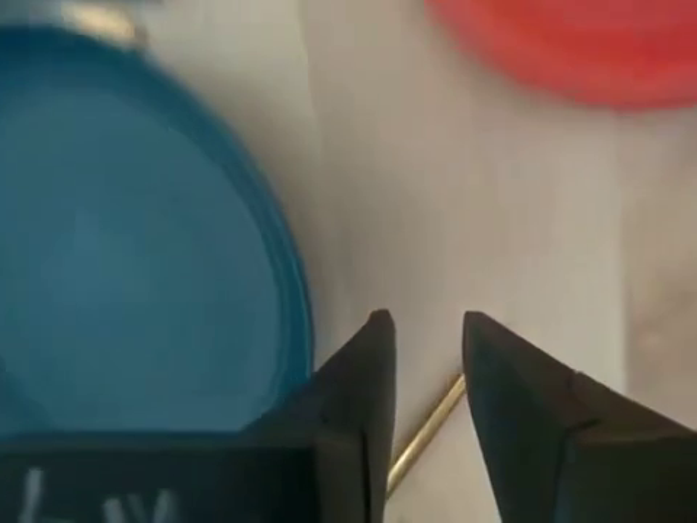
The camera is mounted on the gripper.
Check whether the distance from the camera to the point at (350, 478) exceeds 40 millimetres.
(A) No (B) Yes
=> (B) Yes
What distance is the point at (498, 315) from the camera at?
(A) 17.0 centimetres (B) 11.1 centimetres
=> (A) 17.0 centimetres
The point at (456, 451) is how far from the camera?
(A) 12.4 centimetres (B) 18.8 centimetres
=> (B) 18.8 centimetres
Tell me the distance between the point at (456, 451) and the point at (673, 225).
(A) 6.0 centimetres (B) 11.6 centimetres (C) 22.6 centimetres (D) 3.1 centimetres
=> (B) 11.6 centimetres
